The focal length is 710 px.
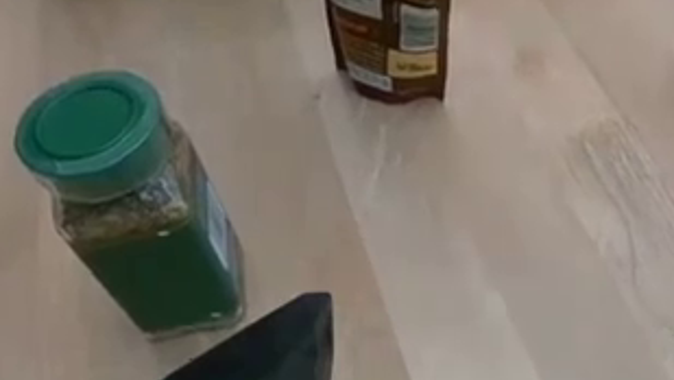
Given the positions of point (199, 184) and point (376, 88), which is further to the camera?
point (376, 88)

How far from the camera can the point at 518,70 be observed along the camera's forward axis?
14.33 inches

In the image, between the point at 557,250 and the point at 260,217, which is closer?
the point at 557,250

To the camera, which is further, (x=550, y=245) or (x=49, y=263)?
(x=49, y=263)

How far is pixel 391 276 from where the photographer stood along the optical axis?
0.988ft

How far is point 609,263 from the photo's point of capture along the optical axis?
0.29m

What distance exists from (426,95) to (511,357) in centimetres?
14.6

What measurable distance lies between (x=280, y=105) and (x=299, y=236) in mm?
84

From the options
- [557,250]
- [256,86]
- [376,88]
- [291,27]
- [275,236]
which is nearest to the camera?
[557,250]

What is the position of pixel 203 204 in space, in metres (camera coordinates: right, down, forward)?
(-0.047, 0.005, 0.266)

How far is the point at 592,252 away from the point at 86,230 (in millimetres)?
195

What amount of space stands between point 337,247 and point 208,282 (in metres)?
0.06

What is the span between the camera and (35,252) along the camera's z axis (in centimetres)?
34.0

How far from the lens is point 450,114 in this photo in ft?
1.16

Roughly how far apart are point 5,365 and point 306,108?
6.94 inches

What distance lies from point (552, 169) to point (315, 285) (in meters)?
0.12

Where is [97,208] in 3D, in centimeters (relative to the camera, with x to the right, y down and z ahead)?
(-7.4, 0.6, 23.5)

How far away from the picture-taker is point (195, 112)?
38.1 cm

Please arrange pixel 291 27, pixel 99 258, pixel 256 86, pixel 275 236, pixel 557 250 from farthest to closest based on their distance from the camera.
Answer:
pixel 291 27, pixel 256 86, pixel 275 236, pixel 557 250, pixel 99 258

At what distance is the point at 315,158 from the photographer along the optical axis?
0.35 m

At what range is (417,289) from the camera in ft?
0.97

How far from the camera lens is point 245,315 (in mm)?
301

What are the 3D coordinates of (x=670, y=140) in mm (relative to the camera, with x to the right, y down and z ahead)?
(160, -24, 320)
